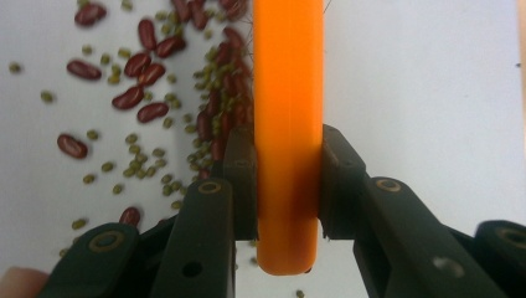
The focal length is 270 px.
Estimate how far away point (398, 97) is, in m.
0.197
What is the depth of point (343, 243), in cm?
18.1
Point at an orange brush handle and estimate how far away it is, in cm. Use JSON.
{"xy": [287, 19], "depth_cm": 6.8}
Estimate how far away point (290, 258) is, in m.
0.080
